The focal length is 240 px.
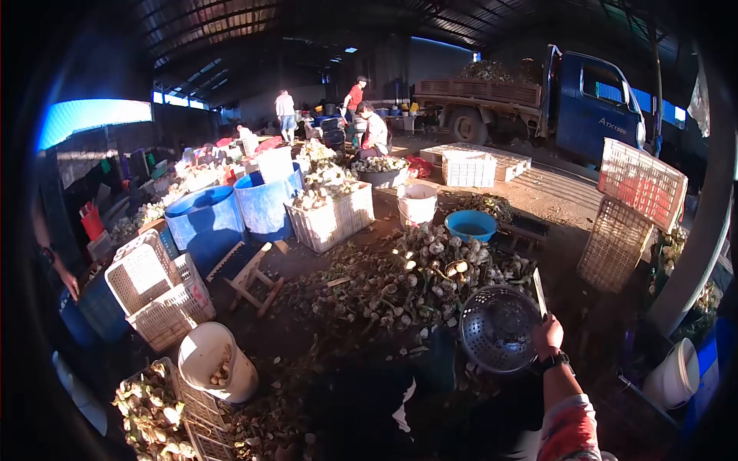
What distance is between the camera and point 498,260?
130.9 cm

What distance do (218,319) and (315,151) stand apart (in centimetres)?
266.3

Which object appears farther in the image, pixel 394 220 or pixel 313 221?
pixel 394 220

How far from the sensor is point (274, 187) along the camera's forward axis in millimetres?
1478

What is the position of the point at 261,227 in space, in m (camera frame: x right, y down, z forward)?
(-0.963, -0.047, 1.617)

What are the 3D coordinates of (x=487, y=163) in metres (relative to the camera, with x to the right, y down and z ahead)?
(1.066, -0.753, 2.330)

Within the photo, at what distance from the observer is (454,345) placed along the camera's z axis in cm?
75.2

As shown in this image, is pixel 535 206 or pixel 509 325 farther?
pixel 535 206

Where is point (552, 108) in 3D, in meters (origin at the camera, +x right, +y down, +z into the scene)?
(2.163, -1.646, 2.247)

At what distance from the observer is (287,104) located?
5.938 metres

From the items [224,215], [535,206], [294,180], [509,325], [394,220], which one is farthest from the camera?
[535,206]

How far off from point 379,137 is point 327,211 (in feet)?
6.199

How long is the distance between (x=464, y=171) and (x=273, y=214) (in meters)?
1.852

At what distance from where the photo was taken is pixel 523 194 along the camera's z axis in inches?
87.89

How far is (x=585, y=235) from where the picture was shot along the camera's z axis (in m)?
1.456

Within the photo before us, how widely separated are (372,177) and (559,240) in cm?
179.7

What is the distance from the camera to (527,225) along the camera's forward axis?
4.258 ft

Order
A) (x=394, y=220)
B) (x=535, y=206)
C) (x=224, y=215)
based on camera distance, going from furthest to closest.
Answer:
(x=535, y=206), (x=394, y=220), (x=224, y=215)

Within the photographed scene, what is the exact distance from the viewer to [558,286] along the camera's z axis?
1.044m

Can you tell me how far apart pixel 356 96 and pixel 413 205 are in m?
3.772

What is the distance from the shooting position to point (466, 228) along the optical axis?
5.002ft

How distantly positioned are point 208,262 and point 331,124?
3.224 m
